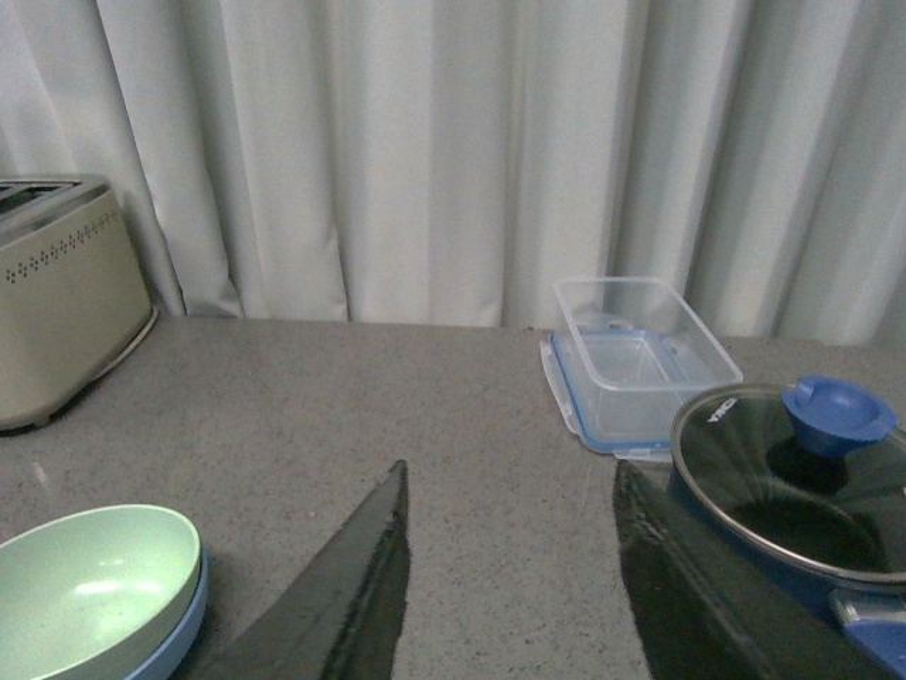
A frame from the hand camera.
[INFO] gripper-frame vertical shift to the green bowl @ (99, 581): Down by 243 millimeters.
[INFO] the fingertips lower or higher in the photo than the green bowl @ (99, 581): Higher.
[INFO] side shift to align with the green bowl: Left by 238 millimeters.
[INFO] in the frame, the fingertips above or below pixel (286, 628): Above.
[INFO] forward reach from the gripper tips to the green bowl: 161 millimeters.
